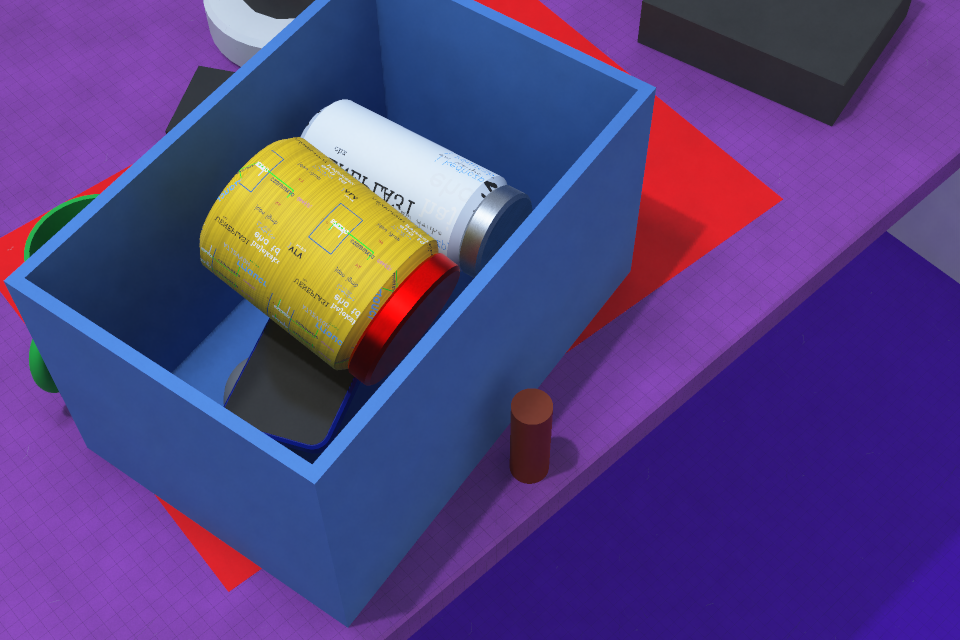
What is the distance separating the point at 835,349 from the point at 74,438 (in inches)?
52.79

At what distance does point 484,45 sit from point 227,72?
0.789ft

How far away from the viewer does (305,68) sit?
0.804 metres

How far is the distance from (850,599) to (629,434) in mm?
1007

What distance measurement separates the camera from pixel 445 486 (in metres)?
0.776

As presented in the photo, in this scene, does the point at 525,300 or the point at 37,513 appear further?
the point at 37,513

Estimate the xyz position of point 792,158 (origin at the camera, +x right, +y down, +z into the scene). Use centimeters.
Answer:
(21.8, -11.3, 94.4)

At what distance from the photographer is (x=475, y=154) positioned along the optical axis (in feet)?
2.913

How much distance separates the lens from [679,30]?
97.6cm

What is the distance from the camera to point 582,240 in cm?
77.0

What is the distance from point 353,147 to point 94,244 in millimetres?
157

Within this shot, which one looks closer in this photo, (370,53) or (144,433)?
(144,433)

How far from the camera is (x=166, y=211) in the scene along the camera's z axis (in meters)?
0.754

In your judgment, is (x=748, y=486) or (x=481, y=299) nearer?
(x=481, y=299)

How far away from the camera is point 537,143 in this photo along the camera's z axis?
2.752ft

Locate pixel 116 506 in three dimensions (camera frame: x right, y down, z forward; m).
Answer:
(-0.213, 0.109, 0.795)

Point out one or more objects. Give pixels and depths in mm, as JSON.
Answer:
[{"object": "cylinder", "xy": [530, 435], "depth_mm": 754}]

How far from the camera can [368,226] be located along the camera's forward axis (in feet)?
2.286
